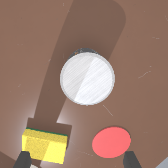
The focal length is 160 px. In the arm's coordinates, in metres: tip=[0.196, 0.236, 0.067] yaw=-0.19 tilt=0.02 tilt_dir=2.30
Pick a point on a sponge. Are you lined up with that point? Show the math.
Sponge: pixel (44, 145)
Going straight down, the gripper lands at: (78, 103)
Offset right in the image ≈ -0.076 m
Offset up in the image ≈ -0.132 m
Image right, in the arm's axes = (cos(yaw), sin(yaw)) = (cos(-0.19), sin(-0.19)) = (0.982, -0.189)
Image up, in the arm's axes = (-sin(yaw), cos(yaw)) = (0.189, 0.982)
Move = offset right × image right + offset up × image up = -0.076 × (0.982, -0.189) + (-0.132) × (0.189, 0.982) = (-0.100, -0.115) m
Target = tip + move = (0.196, 0.236) + (-0.100, -0.115) = (0.096, 0.121) m
Distance to move = √((-0.100)² + (-0.115)²) = 0.152 m
Lined up (within 0.02 m)? 0.152 ≥ 0.02, so no
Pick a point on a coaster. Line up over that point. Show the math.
Coaster: pixel (111, 142)
Going straight down, the gripper lands at: (78, 103)
Offset right in the image ≈ 0.080 m
Offset up in the image ≈ -0.147 m
Image right, in the arm's axes = (cos(yaw), sin(yaw)) = (cos(-0.19), sin(-0.19)) = (0.982, -0.189)
Image up, in the arm's axes = (-sin(yaw), cos(yaw)) = (0.189, 0.982)
Move = offset right × image right + offset up × image up = 0.080 × (0.982, -0.189) + (-0.147) × (0.189, 0.982) = (0.051, -0.159) m
Target = tip + move = (0.196, 0.236) + (0.051, -0.159) = (0.247, 0.077) m
Distance to move = √(0.051² + (-0.159)²) = 0.167 m
Lined up already (within 0.02 m)? 0.167 ≥ 0.02, so no
